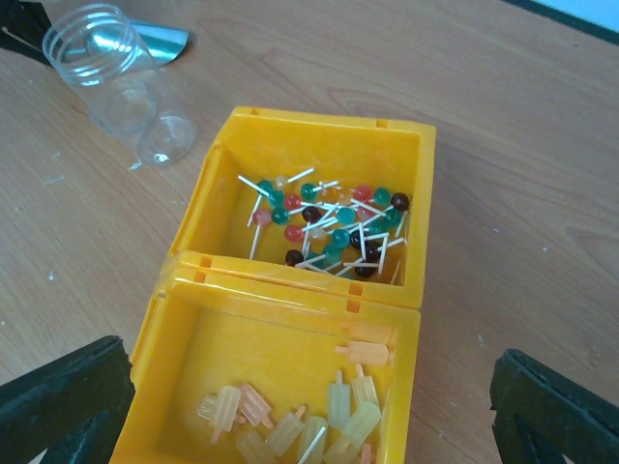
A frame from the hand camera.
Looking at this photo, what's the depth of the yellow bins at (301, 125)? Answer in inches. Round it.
About 10 inches from the camera.
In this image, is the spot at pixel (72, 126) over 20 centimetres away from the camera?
yes
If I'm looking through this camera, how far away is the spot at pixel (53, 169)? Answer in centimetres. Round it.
Somewhere near 37 centimetres.
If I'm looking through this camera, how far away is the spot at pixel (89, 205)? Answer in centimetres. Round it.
I'd estimate 35 centimetres.
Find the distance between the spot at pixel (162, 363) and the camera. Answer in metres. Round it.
The spot at pixel (162, 363) sits about 0.25 metres away.
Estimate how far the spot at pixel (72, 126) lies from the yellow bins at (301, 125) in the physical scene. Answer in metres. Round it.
Approximately 0.28 metres.
